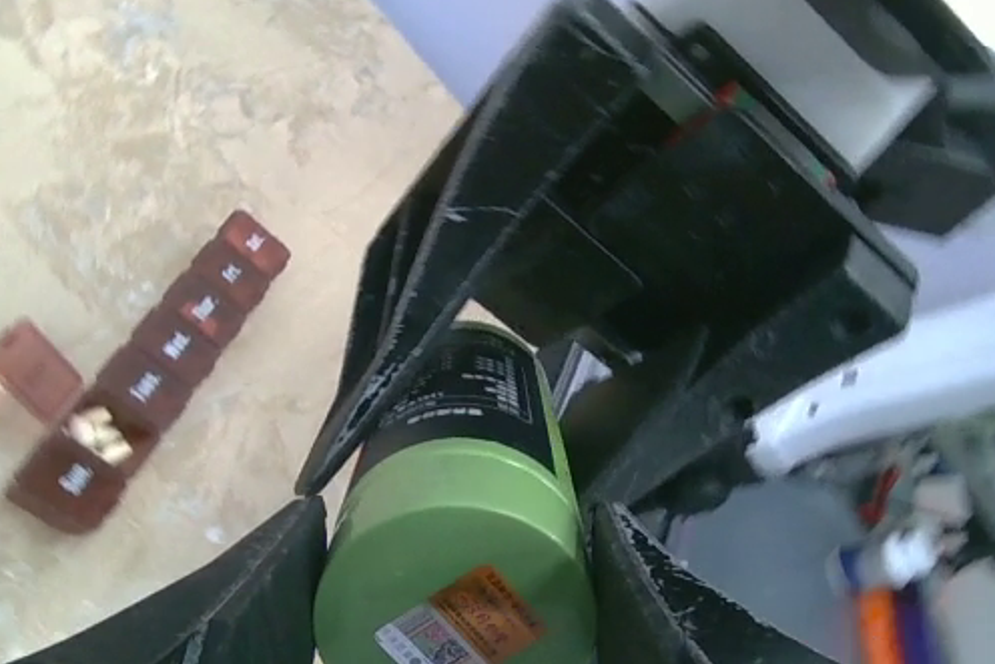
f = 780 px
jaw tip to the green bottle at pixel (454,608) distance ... 2 centimetres.
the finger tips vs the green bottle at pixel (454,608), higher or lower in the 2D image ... Higher.
